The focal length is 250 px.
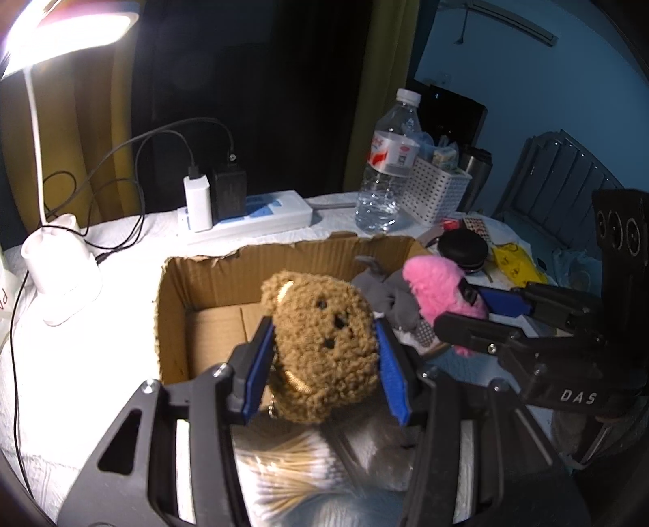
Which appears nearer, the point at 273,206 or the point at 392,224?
the point at 273,206

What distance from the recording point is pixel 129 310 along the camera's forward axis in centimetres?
19.7

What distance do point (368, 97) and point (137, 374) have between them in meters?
0.973

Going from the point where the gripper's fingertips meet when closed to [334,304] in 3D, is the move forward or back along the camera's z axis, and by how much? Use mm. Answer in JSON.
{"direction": "back", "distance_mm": 20}

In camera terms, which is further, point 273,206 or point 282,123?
point 282,123

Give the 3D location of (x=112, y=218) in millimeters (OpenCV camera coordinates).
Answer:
(-438, -90, 373)

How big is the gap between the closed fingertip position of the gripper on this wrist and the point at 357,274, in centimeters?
14.8

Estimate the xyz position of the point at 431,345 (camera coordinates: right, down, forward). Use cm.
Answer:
(8.1, 6.2, 16.6)

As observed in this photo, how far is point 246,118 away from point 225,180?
529 millimetres

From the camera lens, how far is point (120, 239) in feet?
0.845

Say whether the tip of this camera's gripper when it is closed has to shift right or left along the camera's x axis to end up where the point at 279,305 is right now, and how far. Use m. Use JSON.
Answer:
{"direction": "left", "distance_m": 0.020}

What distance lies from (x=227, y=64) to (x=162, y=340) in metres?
0.708

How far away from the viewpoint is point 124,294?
0.208 m

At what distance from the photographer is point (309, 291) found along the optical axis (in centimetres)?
11.3

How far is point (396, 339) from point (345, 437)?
4.96 inches

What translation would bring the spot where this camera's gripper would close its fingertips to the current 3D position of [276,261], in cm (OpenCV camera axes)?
(-4.1, -3.5, 9.2)

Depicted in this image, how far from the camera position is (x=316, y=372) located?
90mm

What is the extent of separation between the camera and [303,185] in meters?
0.986

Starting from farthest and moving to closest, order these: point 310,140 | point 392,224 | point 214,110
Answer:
point 310,140
point 214,110
point 392,224

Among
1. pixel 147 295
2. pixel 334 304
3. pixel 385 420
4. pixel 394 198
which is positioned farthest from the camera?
pixel 394 198

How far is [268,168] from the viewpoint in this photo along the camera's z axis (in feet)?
2.728

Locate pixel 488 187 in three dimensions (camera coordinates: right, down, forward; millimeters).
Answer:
(1380, -616, 1666)

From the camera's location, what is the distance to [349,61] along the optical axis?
0.695m

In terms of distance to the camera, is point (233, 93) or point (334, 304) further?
point (233, 93)

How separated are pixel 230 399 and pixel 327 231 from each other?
1.028 feet

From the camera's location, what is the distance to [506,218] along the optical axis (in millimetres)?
1445

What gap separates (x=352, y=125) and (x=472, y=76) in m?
1.460
